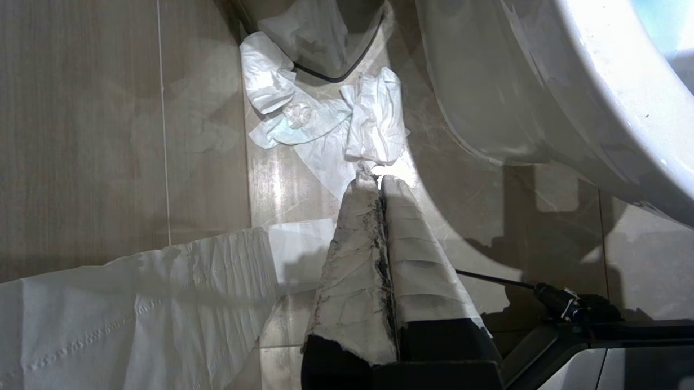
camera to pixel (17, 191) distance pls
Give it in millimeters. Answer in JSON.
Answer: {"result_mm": 193}
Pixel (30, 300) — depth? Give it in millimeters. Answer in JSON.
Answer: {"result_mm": 99}
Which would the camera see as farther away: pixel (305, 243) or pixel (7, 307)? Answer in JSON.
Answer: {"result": "pixel (305, 243)"}
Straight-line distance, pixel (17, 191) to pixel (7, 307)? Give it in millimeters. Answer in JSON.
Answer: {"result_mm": 138}
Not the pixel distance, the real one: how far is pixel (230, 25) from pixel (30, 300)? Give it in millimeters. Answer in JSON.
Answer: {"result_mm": 562}
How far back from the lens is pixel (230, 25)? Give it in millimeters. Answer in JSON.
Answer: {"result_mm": 569}
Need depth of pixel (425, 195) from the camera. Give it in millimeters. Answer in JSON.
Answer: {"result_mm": 640}
